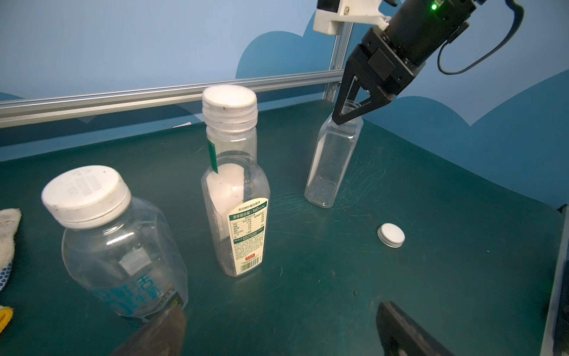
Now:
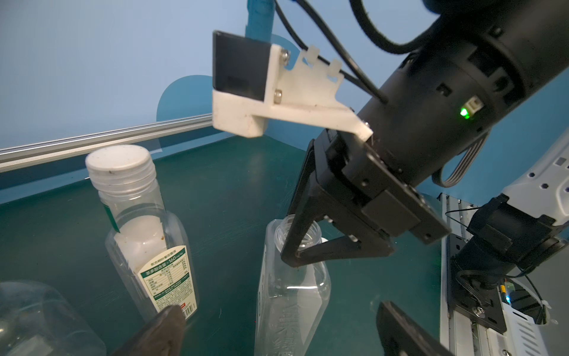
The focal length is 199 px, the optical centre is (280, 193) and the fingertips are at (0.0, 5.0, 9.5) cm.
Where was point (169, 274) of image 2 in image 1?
[249, 223]
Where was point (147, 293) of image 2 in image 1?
[230, 235]
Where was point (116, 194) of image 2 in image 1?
[223, 133]
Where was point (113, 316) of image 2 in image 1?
[193, 249]
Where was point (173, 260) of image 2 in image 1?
[256, 210]
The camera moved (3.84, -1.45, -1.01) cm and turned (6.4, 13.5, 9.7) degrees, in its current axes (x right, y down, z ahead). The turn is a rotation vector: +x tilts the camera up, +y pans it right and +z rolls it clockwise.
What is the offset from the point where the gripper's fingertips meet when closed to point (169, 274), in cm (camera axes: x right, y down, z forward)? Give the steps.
Same point in image 1: (249, 223)
Lens distortion: small
With the camera's turn undone = (249, 223) rotated by (-6.4, -13.5, -9.7) degrees = (205, 259)
Disparity in x = 205 - 169 = 36 px
Pixels from centre = 205 - 280 = -75 px
Depth = (focal length · move right - pixels from centre · move ahead) / disparity = (199 · 3.84 - (-75) · (-1.01)) / 36 = (764.16 - 75.75) / 36 = 688.41 / 36 = 19.1 cm
Right of the camera ≈ -10.7 cm
Down from the camera ≈ 7.2 cm
Offset = (right, down, depth) - fingertips = (-10.7, 7.2, 19.1) - (0.0, 5.0, 9.5) = (-10.7, 2.2, 9.6) cm
Between the fingers? no
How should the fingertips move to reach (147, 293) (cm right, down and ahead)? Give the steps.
Same point in image 1: (230, 235)
Lens distortion: small
With the camera's turn undone = (230, 235) rotated by (-6.4, -13.5, -9.7) degrees = (185, 277)
Disparity in x = 185 - 147 = 38 px
Pixels from centre = 185 - 280 = -95 px
Depth = (focal length · move right - pixels from centre · move ahead) / disparity = (199 · 3.84 - (-95) · (-1.01)) / 38 = (764.16 - 95.95) / 38 = 668.21 / 38 = 17.6 cm
Right of the camera ≈ -11.7 cm
Down from the camera ≈ 8.2 cm
Offset = (right, down, depth) - fingertips = (-11.7, 8.2, 17.6) - (0.0, 5.0, 9.5) = (-11.7, 3.2, 8.1) cm
Between the fingers? no
